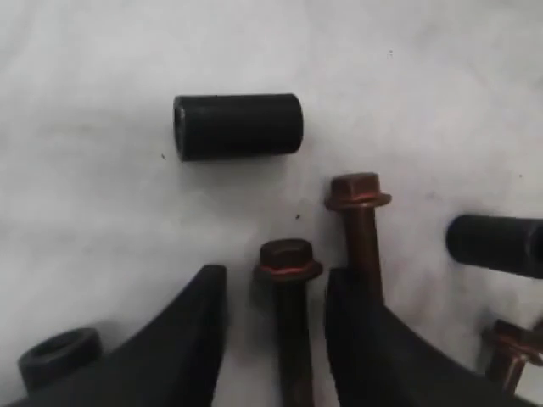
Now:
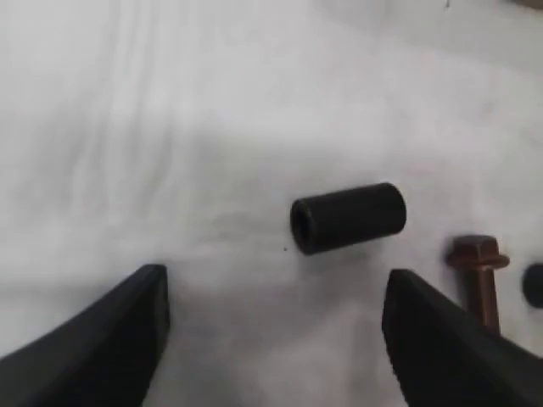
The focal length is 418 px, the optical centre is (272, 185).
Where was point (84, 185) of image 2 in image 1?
out of view
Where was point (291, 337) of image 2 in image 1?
[161, 256]
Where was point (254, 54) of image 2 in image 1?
out of view
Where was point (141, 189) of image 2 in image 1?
out of view
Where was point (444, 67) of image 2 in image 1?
out of view
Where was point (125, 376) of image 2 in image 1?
on the gripper
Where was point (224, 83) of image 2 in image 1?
out of view
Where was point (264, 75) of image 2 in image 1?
out of view
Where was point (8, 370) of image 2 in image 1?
on the gripper
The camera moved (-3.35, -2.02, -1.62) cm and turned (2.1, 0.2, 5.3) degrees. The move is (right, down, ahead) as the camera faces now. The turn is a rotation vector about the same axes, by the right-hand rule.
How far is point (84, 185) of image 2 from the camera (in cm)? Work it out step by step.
Same point in image 1: out of view, so can't triangulate
Depth by eye ≈ 11.2 cm
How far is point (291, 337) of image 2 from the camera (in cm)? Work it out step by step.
Same point in image 1: (161, 256)
Lens distortion: small
Corrected for the turn = (161, 256) rotated by (-2.1, -0.2, -5.3) degrees = (166, 282)
Parallax in x = 166 - 291 = -125 px
Pixels from centre = 166 - 272 = -106 px
Depth = (focal length × move right - pixels from centre × move ahead) / parallax = (418 × (-3.35) - (-106) × (-1.62)) / (-125) = (-1400.3 - 171.72) / (-125) = -1572.02 / (-125) = 12.6 cm
